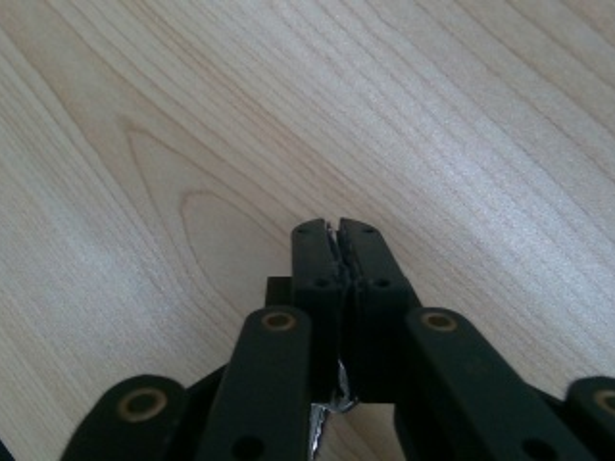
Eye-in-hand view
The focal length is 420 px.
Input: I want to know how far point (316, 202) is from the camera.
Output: 11.9 centimeters
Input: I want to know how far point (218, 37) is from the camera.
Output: 12.4 centimeters
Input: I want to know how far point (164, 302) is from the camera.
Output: 12.4 centimeters
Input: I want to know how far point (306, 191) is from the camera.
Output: 11.9 centimeters
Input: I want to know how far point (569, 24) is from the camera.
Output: 11.1 centimeters
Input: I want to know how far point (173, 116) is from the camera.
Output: 12.5 centimeters
